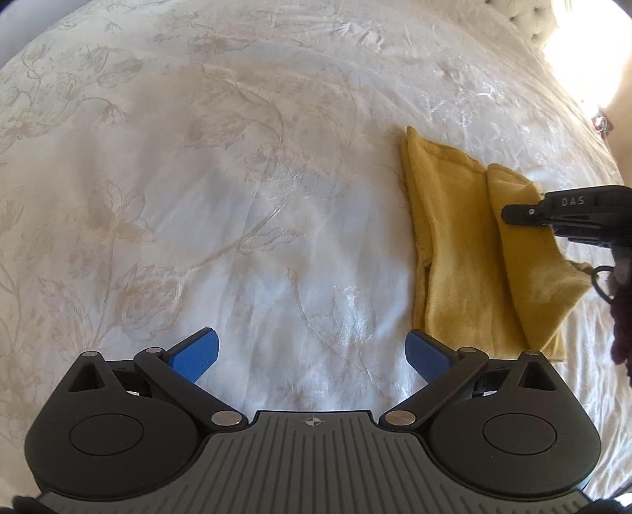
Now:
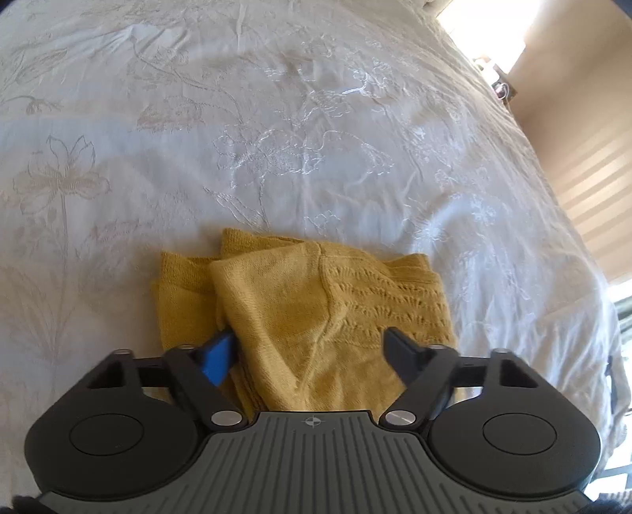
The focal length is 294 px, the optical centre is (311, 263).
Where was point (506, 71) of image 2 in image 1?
[605, 106]
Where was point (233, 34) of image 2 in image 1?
[408, 45]
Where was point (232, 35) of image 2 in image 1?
[408, 45]
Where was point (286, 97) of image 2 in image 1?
[448, 88]
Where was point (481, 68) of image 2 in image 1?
[581, 101]
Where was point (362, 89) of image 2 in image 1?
[489, 95]
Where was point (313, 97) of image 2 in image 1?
[462, 91]
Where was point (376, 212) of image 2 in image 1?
[500, 156]
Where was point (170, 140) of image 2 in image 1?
[398, 88]
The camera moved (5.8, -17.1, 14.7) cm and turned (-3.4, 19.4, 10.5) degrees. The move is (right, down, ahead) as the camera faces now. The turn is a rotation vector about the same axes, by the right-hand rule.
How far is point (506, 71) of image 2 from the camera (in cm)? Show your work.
In image 1: (605, 106)
Lens distortion: too large to triangulate
Depth by eye ~ 113.5 cm
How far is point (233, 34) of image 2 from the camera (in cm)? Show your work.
In image 1: (408, 45)
Lens distortion: too large to triangulate
Depth by eye ~ 27.5 cm
